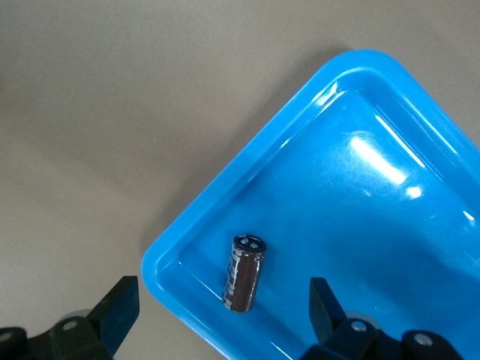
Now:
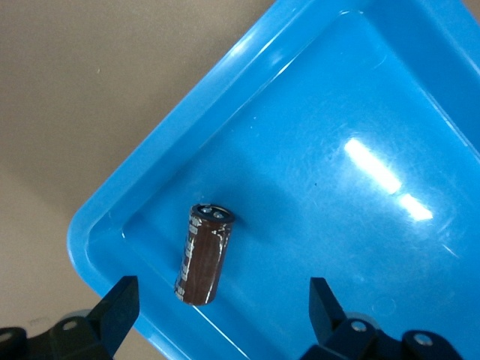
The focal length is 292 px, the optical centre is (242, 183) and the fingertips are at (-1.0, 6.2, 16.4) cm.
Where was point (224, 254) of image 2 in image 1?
[260, 274]
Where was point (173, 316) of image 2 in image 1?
[223, 321]
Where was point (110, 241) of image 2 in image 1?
[171, 267]
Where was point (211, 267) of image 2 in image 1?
[250, 284]
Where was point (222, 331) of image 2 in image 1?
[260, 331]
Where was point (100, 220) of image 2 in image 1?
[165, 254]
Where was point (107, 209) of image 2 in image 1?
[171, 246]
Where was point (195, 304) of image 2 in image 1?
[239, 311]
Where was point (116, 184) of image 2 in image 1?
[178, 226]
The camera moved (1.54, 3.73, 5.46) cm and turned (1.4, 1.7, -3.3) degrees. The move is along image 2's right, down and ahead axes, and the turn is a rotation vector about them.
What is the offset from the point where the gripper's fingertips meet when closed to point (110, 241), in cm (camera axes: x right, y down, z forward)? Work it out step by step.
Same point in image 1: (171, 267)
Lens distortion: small
Without the rotation = (171, 267) rotated by (-1.4, -1.7, 3.3) degrees = (156, 271)
Parallax in x = 156 - 110 = 46 px
Pixels from centre = 156 - 242 = -86 px
Depth = (focal length · move right - pixels from centre · move ahead) / parallax = (292 · 1.54 - (-86) · 5.46) / 46 = (449.68 - (-469.56)) / 46 = 919.24 / 46 = 20.0 cm
Right of the camera = (x - centre x) · depth / focal length = (110 - 242) · 20.0 / 292 = -9.0 cm
Down from the camera = (y - centre y) · depth / focal length = (241 - 183) · 20.0 / 292 = 4.0 cm
Offset = (right, down, depth) - fingertips = (-9.0, 4.0, 20.0) - (-1.0, 6.2, 16.4) = (-8.0, -2.2, 3.6) cm
Between the fingers? no
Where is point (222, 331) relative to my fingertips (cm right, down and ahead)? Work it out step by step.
Same point in image 1: (260, 331)
Lens distortion: small
Without the rotation = (260, 331) rotated by (-1.4, -1.7, 3.3) degrees = (243, 340)
Parallax in x = 243 - 222 = 21 px
Pixels from centre = 243 - 242 = 1 px
Depth = (focal length · move right - pixels from centre · move ahead) / parallax = (292 · 1.54 - 1 · 5.46) / 21 = (449.68 - 5.46) / 21 = 444.22 / 21 = 21.2 cm
Right of the camera = (x - centre x) · depth / focal length = (222 - 242) · 21.2 / 292 = -1.5 cm
Down from the camera = (y - centre y) · depth / focal length = (331 - 183) · 21.2 / 292 = 10.7 cm
Offset = (right, down, depth) - fingertips = (-1.5, 10.7, 21.2) - (-1.0, 6.2, 16.4) = (-0.5, 4.5, 4.8) cm
Between the fingers? no
